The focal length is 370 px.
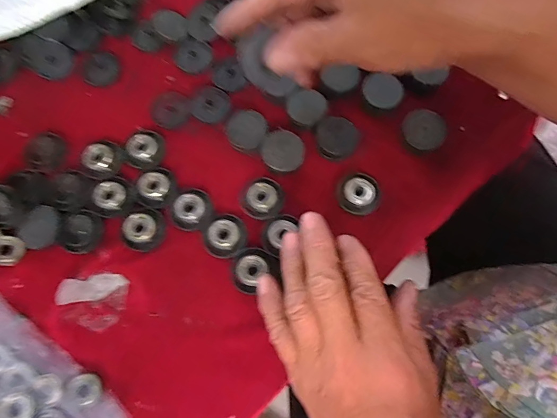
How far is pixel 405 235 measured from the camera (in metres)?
0.294

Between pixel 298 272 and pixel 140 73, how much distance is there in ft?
0.764

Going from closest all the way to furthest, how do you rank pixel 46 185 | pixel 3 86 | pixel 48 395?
pixel 48 395 → pixel 46 185 → pixel 3 86

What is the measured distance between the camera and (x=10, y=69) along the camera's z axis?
320 mm

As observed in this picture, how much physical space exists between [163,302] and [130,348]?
0.121ft

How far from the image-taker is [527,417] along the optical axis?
0.670ft

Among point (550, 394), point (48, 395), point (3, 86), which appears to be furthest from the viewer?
point (3, 86)

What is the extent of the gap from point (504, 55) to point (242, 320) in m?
0.230

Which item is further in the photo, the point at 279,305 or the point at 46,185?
the point at 46,185

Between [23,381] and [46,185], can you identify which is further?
[46,185]

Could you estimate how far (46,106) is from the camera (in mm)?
319

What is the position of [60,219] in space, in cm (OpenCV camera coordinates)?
(-16.6, 0.8, 28.2)

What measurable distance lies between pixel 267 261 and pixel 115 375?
0.420ft

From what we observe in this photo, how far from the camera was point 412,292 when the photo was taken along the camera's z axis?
24.5cm

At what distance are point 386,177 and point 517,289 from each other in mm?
168

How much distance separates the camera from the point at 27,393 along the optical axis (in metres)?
0.242

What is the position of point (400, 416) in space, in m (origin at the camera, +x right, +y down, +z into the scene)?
(0.063, 0.107, 0.192)

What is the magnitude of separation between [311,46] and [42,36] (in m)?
0.257

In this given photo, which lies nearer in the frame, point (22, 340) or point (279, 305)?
point (279, 305)

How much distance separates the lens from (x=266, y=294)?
0.237m

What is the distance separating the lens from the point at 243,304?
267 millimetres

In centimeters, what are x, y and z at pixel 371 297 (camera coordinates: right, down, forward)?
(5.3, 5.1, 21.3)

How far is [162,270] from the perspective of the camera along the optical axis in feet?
0.900
